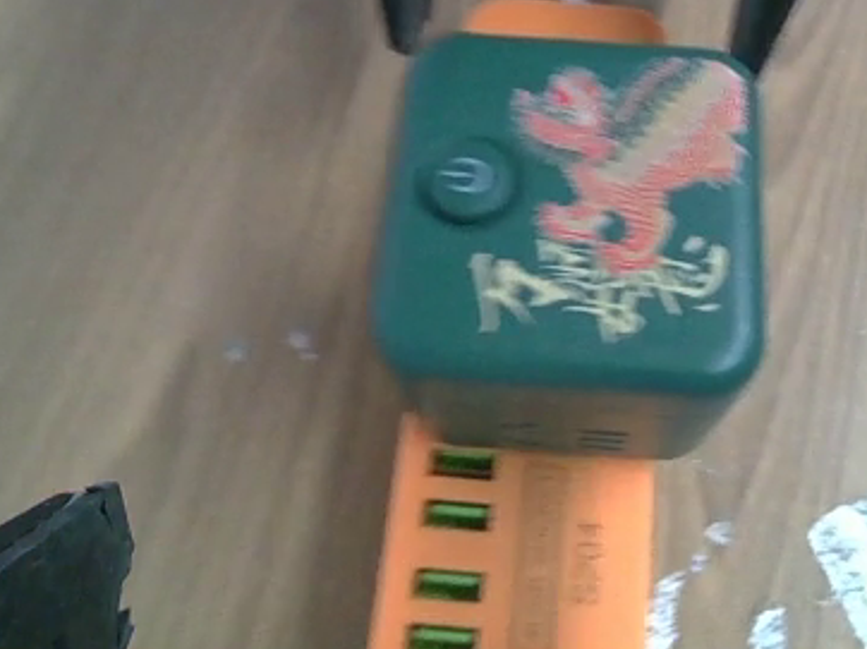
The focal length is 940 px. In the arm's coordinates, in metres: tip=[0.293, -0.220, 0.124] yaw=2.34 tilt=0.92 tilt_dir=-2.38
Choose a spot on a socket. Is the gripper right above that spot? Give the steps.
Socket: pixel (513, 609)
Spot straight below the gripper: (561, 611)
Gap right in the picture ≈ -0.009 m
Gap up in the picture ≈ 0.001 m
Picture right, in the arm's axes = (cos(yaw), sin(yaw)) = (cos(2.34), sin(2.34)) = (-0.696, 0.718)
Picture up, in the arm's axes = (-sin(yaw), cos(yaw)) = (-0.718, -0.696)
Move = gap right × picture right + gap up × picture up = -0.009 × (-0.696, 0.718) + 0.001 × (-0.718, -0.696) = (0.006, -0.007) m
Goal = tip + move = (0.293, -0.220) + (0.006, -0.007) = (0.299, -0.227) m
Distance to move = √(0.006² + (-0.007)²) = 0.009 m
Lined up (within 0.02 m)? 0.009 < 0.02, so yes
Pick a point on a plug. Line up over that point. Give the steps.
Plug: pixel (580, 238)
Spot straight below the gripper: (561, 611)
Gap right in the picture ≈ 0.003 m
Gap up in the picture ≈ 0.045 m
Picture right, in the arm's axes = (cos(yaw), sin(yaw)) = (cos(2.34), sin(2.34)) = (-0.696, 0.718)
Picture up, in the arm's axes = (-sin(yaw), cos(yaw)) = (-0.718, -0.696)
Move = gap right × picture right + gap up × picture up = 0.003 × (-0.696, 0.718) + 0.045 × (-0.718, -0.696) = (-0.034, -0.029) m
Goal = tip + move = (0.293, -0.220) + (-0.034, -0.029) = (0.259, -0.249) m
Distance to move = √((-0.034)² + (-0.029)²) = 0.045 m
Already lined up (within 0.02 m)? 0.045 ≥ 0.02, so no
